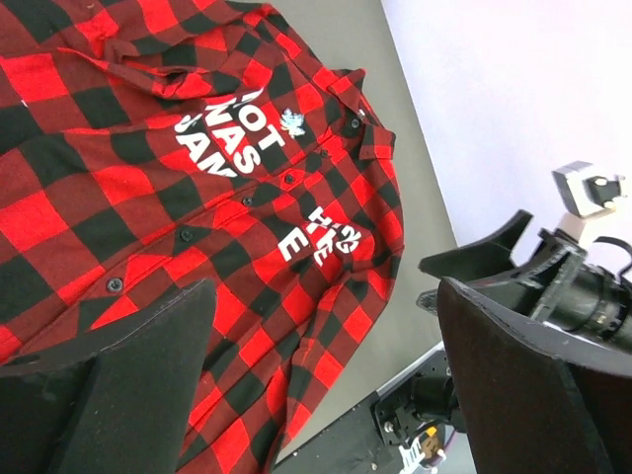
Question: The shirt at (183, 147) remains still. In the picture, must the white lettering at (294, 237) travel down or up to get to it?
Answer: up

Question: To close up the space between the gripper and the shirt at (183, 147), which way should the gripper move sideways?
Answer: left

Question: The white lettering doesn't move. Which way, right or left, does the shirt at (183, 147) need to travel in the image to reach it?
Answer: right

